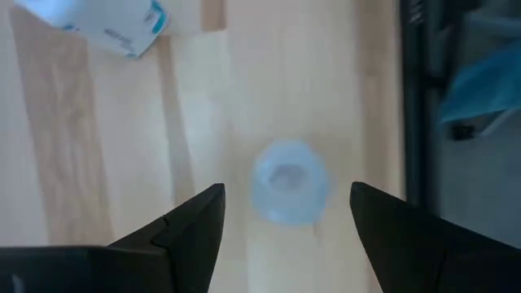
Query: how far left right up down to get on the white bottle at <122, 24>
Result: left 0.077 m, up 0.069 m
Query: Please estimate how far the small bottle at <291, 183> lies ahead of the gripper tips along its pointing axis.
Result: about 0.048 m
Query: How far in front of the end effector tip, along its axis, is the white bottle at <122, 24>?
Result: about 0.041 m
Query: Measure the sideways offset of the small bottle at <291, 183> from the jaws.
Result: right 0.007 m
